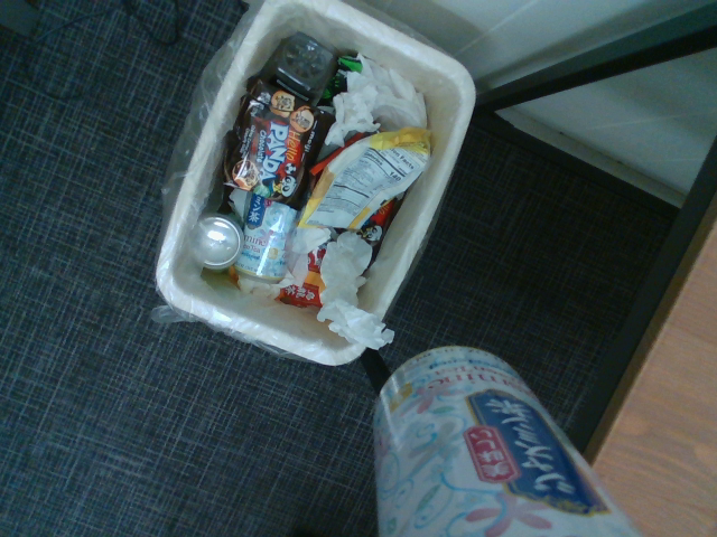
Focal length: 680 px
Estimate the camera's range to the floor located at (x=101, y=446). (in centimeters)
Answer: 101.5
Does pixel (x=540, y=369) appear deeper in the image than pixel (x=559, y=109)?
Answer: yes
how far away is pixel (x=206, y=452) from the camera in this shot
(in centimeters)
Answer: 103.7
